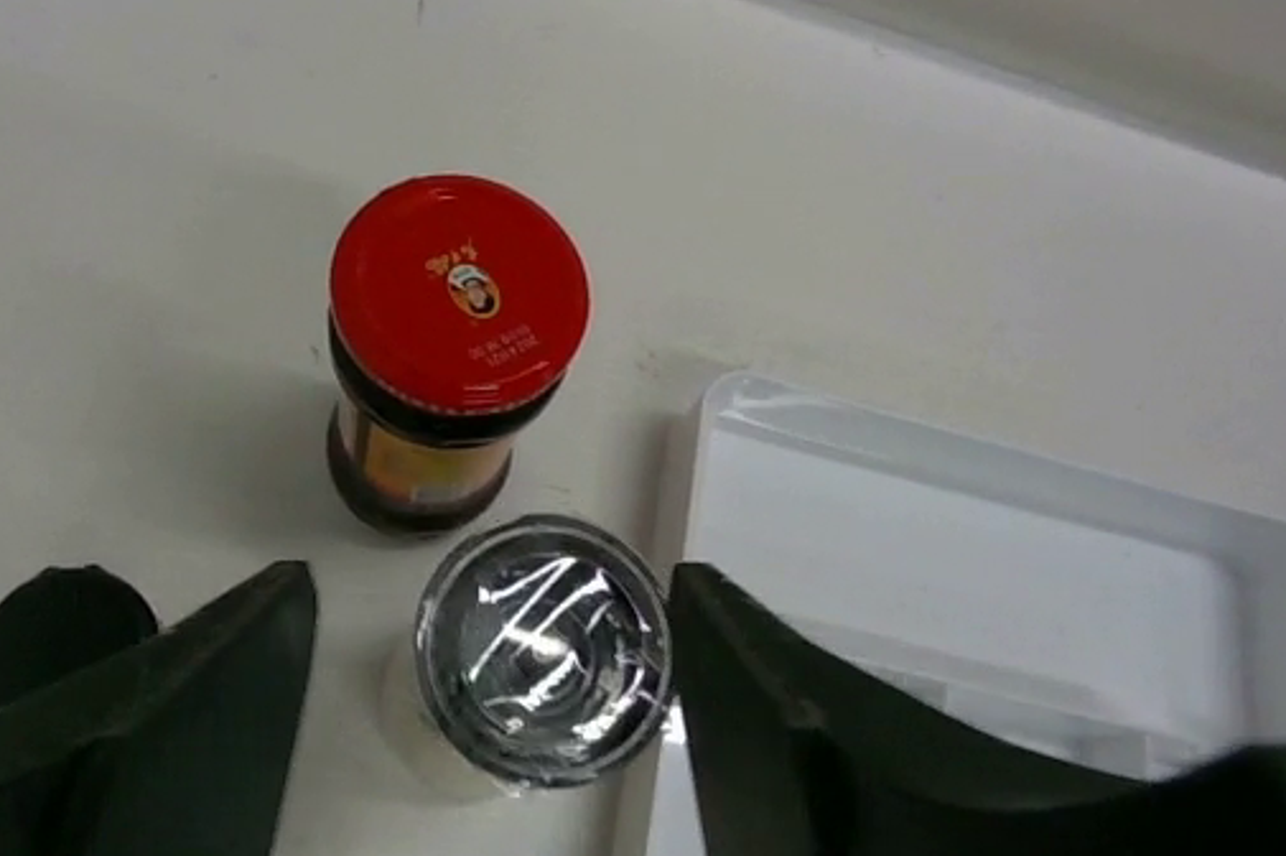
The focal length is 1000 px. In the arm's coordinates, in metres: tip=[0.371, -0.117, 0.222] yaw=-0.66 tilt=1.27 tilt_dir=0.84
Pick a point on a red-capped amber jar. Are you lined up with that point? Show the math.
Red-capped amber jar: at (457, 284)
Where the gripper would land if lowered vertically: (420, 677)
Error right in the picture ~ 0.004 m
Error up in the picture ~ 0.097 m
Picture right, in the arm's axes = (cos(yaw), sin(yaw)) = (cos(-0.66), sin(-0.66)) = (0.790, -0.613)
Picture up, in the arm's axes = (-sin(yaw), cos(yaw)) = (0.613, 0.790)
Move = error right * picture right + error up * picture up = 0.004 * (0.790, -0.613) + 0.097 * (0.613, 0.790) = (0.063, 0.074) m
New position = tip + move = (0.371, -0.117) + (0.063, 0.074) = (0.434, -0.043) m
Distance to move = sqrt(0.063**2 + 0.074**2) = 0.097 m
Lined up (within 0.02 m)? 0.097 >= 0.02, so no
